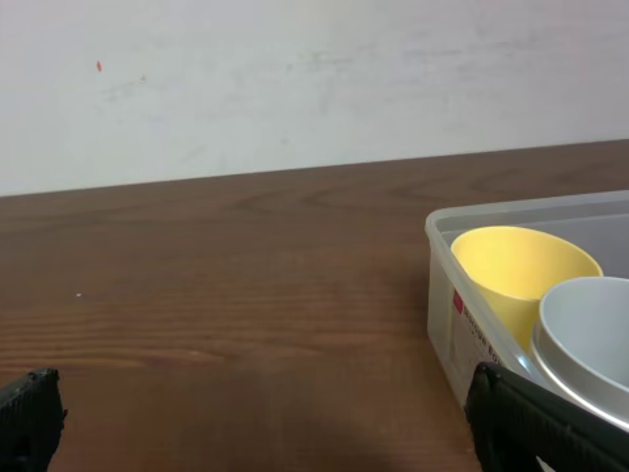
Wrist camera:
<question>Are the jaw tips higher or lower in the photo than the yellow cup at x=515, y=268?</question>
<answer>Lower.</answer>
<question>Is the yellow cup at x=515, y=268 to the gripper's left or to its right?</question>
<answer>Right.</answer>
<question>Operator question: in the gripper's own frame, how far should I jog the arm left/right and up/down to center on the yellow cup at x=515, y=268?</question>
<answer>17.1 cm to the right and 6.9 cm down.</answer>
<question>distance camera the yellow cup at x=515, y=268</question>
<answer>27.8 cm.</answer>
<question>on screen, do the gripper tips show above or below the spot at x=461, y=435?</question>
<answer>Above.</answer>
